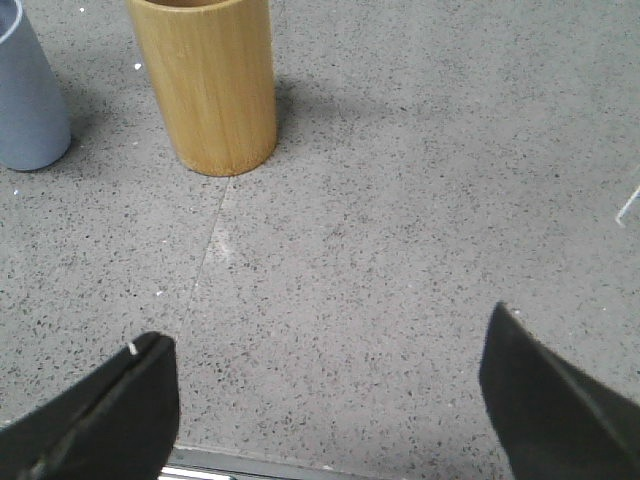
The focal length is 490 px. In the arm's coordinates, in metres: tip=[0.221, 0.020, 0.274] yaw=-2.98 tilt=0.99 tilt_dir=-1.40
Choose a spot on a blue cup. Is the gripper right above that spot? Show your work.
Blue cup: at (28, 101)
Going straight down, the gripper lands: below the image
Gap right in the image ≈ -0.191 m
Gap up in the image ≈ 0.214 m
Image right, in the arm's axes = (cos(yaw), sin(yaw)) = (cos(-2.98), sin(-2.98)) = (-0.987, -0.161)
Image up, in the arm's axes = (-sin(yaw), cos(yaw)) = (0.161, -0.987)
Move = gap right × image right + gap up × image up = -0.191 × (-0.987, -0.161) + 0.214 × (0.161, -0.987) = (0.223, -0.180) m
Goal = tip + move = (0.221, 0.020) + (0.223, -0.180) = (0.444, -0.160) m
Length of the move = √(0.223² + (-0.180)²) = 0.287 m
Lined up (within 0.02 m)? 0.287 ≥ 0.02, so no
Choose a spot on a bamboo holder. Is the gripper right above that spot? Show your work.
Bamboo holder: at (209, 80)
Going straight down, the gripper lands: below the image
Gap right in the image ≈ -0.068 m
Gap up in the image ≈ 0.200 m
Image right, in the arm's axes = (cos(yaw), sin(yaw)) = (cos(-2.98), sin(-2.98)) = (-0.987, -0.161)
Image up, in the arm's axes = (-sin(yaw), cos(yaw)) = (0.161, -0.987)
Move = gap right × image right + gap up × image up = -0.068 × (-0.987, -0.161) + 0.200 × (0.161, -0.987) = (0.099, -0.186) m
Goal = tip + move = (0.221, 0.020) + (0.099, -0.186) = (0.320, -0.166) m
Length of the move = √(0.099² + (-0.186)²) = 0.211 m
Lined up (within 0.02 m)? 0.211 ≥ 0.02, so no
